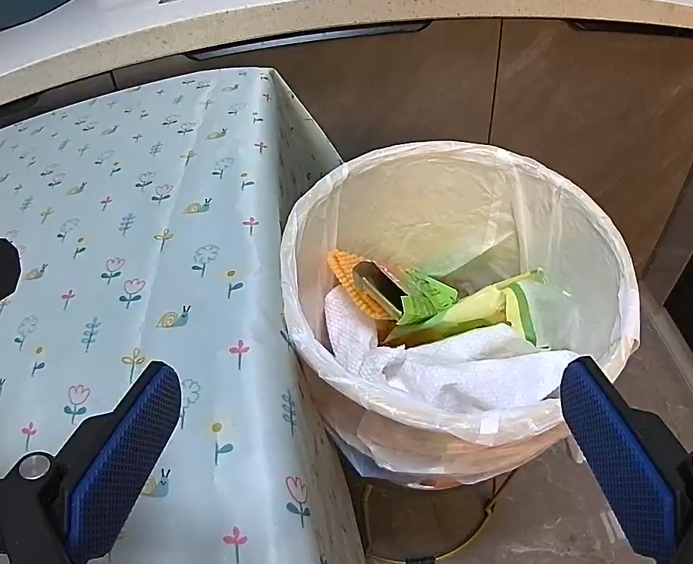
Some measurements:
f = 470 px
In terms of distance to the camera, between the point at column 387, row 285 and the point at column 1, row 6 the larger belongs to the point at column 1, row 6.
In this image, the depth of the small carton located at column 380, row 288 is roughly 340 mm.
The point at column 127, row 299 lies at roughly 269 mm from the camera.
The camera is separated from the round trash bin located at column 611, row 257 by 304 mm.
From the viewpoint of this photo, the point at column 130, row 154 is 383 mm away.
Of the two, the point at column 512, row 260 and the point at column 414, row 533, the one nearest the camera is the point at column 512, row 260.
